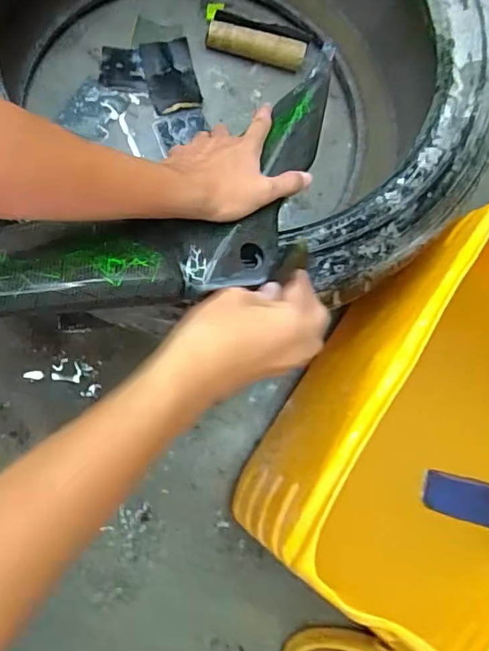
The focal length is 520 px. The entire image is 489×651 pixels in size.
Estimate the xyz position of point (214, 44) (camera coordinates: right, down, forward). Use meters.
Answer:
(-0.047, -0.416, 0.732)

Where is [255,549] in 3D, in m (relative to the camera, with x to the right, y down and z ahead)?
(0.001, 0.253, 0.658)

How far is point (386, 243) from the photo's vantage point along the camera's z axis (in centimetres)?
49.7

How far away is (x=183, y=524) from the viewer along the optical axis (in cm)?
64.4

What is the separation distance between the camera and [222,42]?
2.395ft

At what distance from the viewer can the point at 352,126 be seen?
2.527ft

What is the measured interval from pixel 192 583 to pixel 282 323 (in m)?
0.42

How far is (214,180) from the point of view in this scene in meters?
0.42

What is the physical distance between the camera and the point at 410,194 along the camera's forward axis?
0.51 meters

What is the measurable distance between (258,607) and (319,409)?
0.26 m

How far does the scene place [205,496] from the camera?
65.1cm

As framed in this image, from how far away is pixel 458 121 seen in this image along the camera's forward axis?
539 millimetres

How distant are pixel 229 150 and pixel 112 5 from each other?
466mm

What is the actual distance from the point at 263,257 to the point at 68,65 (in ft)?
1.56

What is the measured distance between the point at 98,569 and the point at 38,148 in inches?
19.72

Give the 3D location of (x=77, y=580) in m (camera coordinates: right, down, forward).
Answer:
(-0.194, 0.282, 0.596)

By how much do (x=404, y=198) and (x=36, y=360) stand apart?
0.44 meters

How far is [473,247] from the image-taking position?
52.9 cm
